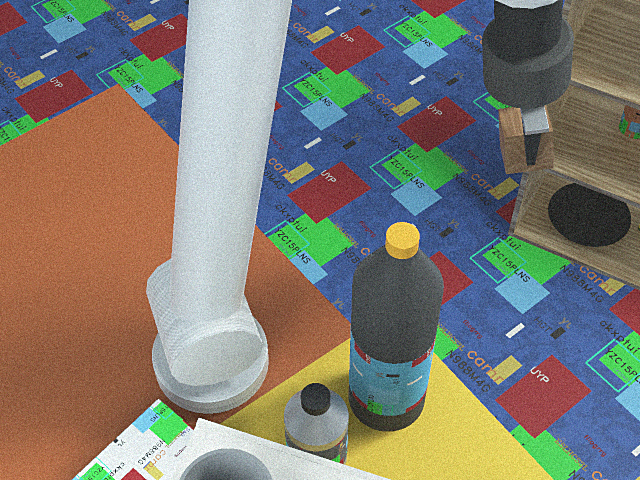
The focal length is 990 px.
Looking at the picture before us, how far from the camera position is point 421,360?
1.00m

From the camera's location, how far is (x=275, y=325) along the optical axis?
120.0 cm

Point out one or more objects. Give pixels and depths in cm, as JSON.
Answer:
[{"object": "cube", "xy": [517, 145], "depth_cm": 101.3}]

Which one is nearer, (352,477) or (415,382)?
(352,477)

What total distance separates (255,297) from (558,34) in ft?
1.68

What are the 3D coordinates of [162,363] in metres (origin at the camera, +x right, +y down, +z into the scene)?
(-0.179, 0.141, 1.130)

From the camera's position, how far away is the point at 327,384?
1.15 meters

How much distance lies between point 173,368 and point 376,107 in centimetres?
170.9

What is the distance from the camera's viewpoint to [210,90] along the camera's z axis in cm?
78.8

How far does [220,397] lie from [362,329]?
0.22 meters

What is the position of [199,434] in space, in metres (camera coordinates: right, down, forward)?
(-0.099, 0.160, 0.817)

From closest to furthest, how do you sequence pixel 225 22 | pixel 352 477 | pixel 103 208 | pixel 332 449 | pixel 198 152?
1. pixel 225 22
2. pixel 352 477
3. pixel 198 152
4. pixel 332 449
5. pixel 103 208

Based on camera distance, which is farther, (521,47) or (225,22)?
(521,47)

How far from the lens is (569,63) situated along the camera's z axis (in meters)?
0.92

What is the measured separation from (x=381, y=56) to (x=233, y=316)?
1.84 m

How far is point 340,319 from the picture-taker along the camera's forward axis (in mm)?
1204

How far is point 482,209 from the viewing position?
8.007 feet

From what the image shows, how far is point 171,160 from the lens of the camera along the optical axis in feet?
4.45
